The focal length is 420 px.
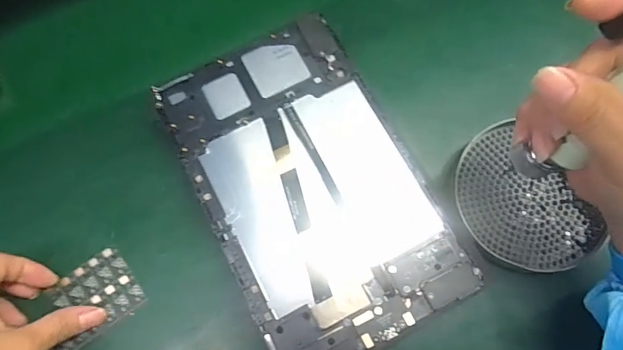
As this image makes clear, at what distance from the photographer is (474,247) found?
29.2 centimetres

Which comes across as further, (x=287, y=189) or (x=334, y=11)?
(x=334, y=11)

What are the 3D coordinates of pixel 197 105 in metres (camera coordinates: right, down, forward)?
(-0.087, -0.052, 0.321)

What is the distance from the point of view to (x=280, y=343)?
26.9 cm

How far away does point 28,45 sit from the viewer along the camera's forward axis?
1.283 feet

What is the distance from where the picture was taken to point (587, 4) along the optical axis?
184 millimetres

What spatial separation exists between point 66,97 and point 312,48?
0.222 m

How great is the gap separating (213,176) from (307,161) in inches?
2.74

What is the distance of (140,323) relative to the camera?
0.299 metres

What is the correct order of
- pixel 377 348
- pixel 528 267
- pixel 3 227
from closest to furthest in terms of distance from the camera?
pixel 377 348 < pixel 528 267 < pixel 3 227

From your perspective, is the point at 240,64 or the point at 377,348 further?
the point at 240,64

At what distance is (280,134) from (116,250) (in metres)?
0.153

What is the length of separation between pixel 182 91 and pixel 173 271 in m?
0.136

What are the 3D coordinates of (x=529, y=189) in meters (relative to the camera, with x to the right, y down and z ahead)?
(0.164, 0.011, 0.314)

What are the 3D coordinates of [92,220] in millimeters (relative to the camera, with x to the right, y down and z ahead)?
(-172, 36, 326)

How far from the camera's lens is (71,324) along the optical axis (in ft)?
0.919

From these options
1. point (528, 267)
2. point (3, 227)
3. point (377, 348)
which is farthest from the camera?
point (3, 227)

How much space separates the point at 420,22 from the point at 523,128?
0.589 ft

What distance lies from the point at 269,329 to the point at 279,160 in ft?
0.387

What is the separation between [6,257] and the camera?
0.915 ft

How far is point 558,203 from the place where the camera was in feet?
1.018

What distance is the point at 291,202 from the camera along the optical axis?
0.299 metres
